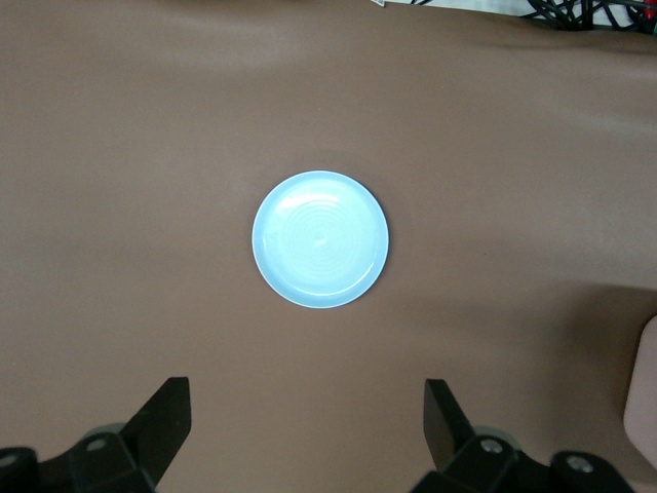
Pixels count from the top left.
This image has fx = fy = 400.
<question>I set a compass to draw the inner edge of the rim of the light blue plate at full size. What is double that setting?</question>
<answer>17.2 centimetres</answer>
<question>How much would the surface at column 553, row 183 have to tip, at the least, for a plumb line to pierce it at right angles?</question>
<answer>0°</answer>
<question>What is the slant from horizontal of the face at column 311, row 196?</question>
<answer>7°</answer>
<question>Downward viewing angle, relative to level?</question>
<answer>81°</answer>
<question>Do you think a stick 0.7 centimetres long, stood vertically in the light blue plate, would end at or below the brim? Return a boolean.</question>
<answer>True</answer>
